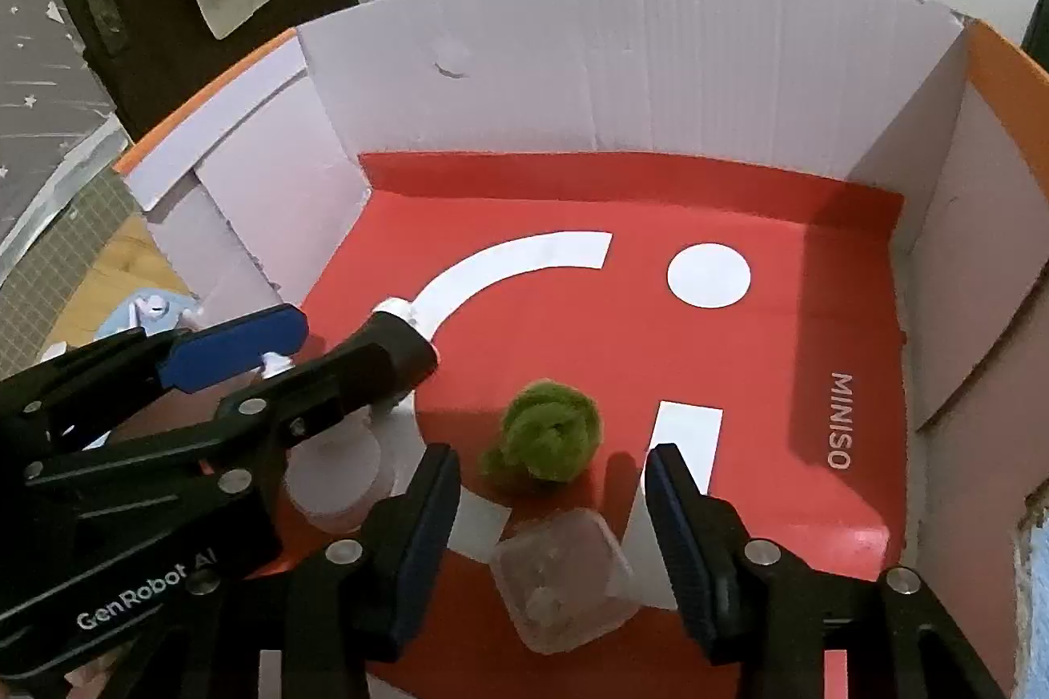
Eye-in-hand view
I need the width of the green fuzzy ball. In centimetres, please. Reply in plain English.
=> Measured across, the green fuzzy ball comes to 2.7 centimetres.
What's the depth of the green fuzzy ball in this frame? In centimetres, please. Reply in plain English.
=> The green fuzzy ball is at a depth of 12.7 centimetres.
